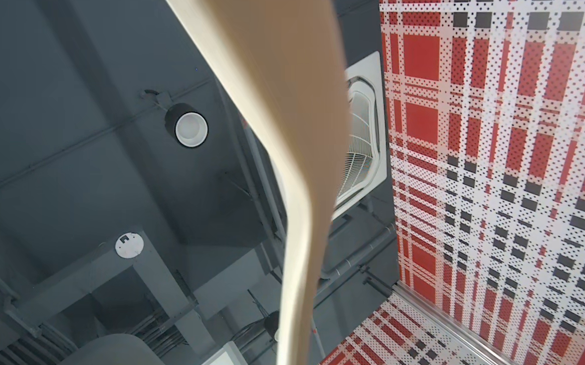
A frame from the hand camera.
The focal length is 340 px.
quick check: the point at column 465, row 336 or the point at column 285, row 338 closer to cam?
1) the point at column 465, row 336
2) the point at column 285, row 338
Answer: 2
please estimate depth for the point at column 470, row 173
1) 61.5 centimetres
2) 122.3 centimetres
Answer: 1
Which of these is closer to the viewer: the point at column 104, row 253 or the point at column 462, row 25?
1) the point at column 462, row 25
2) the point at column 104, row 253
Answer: 1
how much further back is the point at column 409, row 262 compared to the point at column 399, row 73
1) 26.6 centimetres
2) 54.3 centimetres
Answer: 1
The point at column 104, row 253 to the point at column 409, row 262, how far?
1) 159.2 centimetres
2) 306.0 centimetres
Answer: 1
